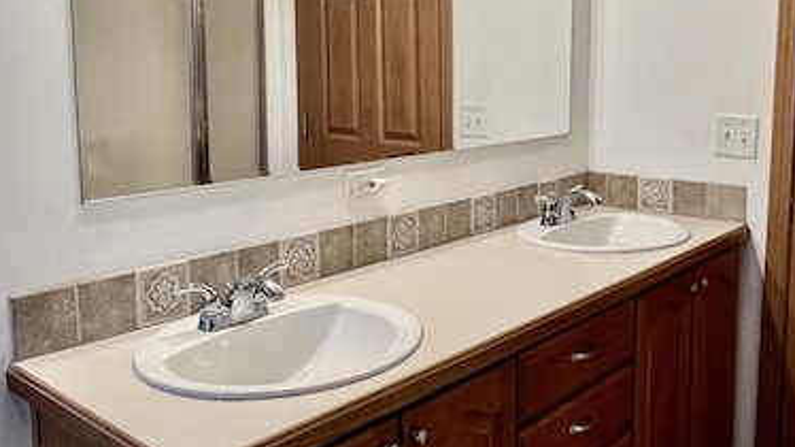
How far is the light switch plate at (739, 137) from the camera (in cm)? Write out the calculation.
Endpoints: (736, 114), (736, 158)
Physical size ≈ 12.4 cm
Size in pixels = 158 − 114 = 44 px
Focal length ≈ 800 px
Distance = focal length × physical size ÷ size in pixels = 800 × 12.4 ÷ 44 = 225.5 cm
